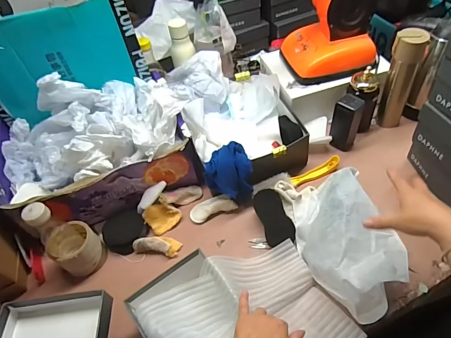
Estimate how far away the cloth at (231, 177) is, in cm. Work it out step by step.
Endpoints: (237, 142), (237, 204)
True span ≈ 13.7 cm
Span in pixels = 204 - 142 = 62 px
Focal length ≈ 330 px
Depth = focal length × true span / span in pixels = 330 × 13.7 / 62 = 72.9 cm
